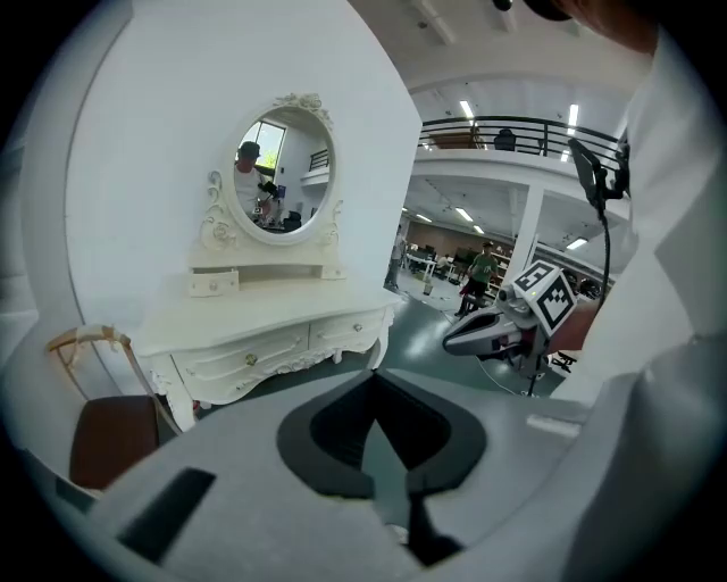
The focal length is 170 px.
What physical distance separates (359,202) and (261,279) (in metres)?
0.716

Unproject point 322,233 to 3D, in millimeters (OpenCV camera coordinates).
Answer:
(-241, -311, 893)

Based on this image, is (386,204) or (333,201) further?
(386,204)

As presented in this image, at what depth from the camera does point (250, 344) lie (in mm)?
405

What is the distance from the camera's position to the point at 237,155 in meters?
0.475

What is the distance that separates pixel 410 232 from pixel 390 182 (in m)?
5.209

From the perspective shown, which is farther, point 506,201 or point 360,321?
point 506,201

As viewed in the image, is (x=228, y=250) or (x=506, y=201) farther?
(x=506, y=201)

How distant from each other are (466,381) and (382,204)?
183.8cm

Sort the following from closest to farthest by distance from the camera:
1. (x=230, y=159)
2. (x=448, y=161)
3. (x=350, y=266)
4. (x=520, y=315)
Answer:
(x=520, y=315)
(x=230, y=159)
(x=350, y=266)
(x=448, y=161)

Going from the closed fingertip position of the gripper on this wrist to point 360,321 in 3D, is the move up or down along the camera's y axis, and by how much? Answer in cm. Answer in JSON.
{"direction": "down", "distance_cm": 7.8}

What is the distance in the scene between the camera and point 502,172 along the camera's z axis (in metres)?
2.014

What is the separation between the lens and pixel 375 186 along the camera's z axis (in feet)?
3.384

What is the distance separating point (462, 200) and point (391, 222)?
4466 mm

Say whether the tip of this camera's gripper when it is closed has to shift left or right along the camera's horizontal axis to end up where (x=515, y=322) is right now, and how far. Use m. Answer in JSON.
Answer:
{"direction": "right", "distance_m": 0.185}

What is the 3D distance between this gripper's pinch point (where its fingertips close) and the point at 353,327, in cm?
61.6

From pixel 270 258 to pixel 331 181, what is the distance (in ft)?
1.661

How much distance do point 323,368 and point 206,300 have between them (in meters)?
1.022

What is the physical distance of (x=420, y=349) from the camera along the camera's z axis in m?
1.923

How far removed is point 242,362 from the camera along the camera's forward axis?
1.307 feet

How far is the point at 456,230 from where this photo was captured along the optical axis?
18.699 feet

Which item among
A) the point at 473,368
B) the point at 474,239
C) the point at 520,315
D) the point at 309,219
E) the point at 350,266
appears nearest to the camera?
the point at 520,315

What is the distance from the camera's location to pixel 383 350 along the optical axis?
3.233 feet

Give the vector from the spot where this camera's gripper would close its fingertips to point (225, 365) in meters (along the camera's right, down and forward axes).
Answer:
(-0.382, 0.146, 0.249)

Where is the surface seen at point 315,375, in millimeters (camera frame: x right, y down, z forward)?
(-378, 633, 1168)

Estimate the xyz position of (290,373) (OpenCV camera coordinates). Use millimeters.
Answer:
(-551, 603, 1114)

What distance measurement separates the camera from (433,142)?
2.789 metres
